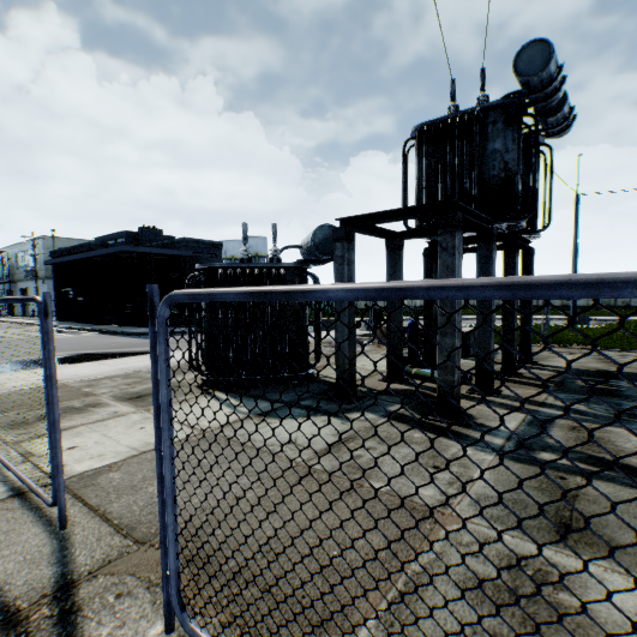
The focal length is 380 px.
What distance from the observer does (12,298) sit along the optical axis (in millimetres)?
4038

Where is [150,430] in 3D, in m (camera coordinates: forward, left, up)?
(6.28, 2.75, -1.83)

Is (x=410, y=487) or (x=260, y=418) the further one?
(x=260, y=418)

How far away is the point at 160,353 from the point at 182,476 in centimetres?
297

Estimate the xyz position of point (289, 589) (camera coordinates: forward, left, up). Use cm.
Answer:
(277, 21, -199)

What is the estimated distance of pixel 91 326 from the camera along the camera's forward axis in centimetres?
3073

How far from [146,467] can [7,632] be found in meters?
2.43

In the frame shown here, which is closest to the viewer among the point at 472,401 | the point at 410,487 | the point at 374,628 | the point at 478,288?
the point at 478,288

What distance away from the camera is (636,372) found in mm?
9983

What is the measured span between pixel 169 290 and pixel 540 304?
136 feet

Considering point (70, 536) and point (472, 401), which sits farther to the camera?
point (472, 401)

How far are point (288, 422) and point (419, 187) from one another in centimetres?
685

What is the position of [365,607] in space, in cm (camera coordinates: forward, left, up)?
(259, -32, -199)

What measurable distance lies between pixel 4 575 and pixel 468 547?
374 centimetres

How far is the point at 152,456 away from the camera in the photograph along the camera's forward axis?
206 inches

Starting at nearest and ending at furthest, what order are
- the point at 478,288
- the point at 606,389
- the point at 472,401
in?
the point at 478,288 < the point at 472,401 < the point at 606,389

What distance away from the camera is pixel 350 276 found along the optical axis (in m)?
7.66

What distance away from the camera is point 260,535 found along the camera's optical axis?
342 centimetres

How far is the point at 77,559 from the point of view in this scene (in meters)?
3.16

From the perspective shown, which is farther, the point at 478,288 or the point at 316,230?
the point at 316,230

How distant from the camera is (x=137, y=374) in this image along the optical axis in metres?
10.9

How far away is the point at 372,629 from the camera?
7.94 feet

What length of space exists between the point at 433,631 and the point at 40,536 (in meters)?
3.44
